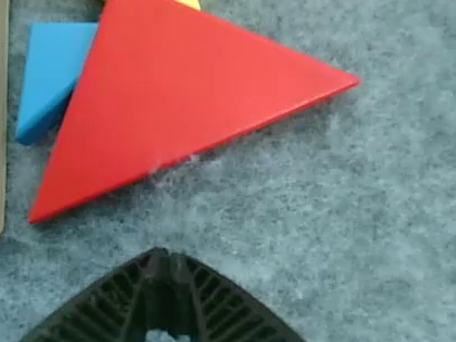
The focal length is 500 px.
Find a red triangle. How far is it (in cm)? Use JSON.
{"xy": [178, 81], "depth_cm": 12.7}
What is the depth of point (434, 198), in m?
0.134
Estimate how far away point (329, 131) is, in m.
0.138
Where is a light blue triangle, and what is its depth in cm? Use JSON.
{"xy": [58, 47], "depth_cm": 13.7}
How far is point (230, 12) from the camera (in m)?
0.145
